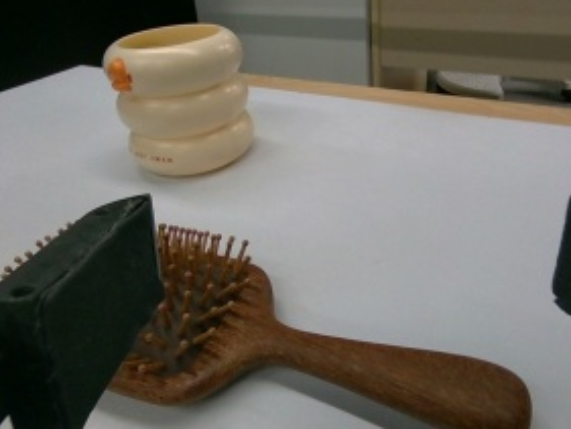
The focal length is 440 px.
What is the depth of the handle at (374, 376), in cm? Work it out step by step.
Actual size ~ 9.9 cm
Edges: (267, 356), (529, 405)
Size in the image = sqrt((529 - 267)**2 + (405 - 356)**2) = 267 px
Depth = focal length * actual size / size in the image = 440 * 9.9 / 267 = 16.3 cm
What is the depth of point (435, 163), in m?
0.33
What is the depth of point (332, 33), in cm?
156.1
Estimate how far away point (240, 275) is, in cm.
21.8
